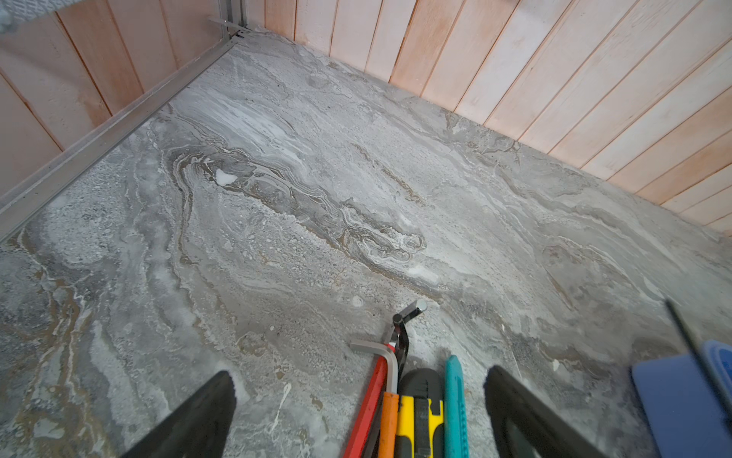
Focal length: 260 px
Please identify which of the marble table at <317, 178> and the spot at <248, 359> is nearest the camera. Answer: It looks like the spot at <248, 359> is nearer.
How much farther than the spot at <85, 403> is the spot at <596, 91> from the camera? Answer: It's 26.9cm deeper.
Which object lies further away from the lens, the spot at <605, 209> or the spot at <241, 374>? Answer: The spot at <605, 209> is the more distant one.
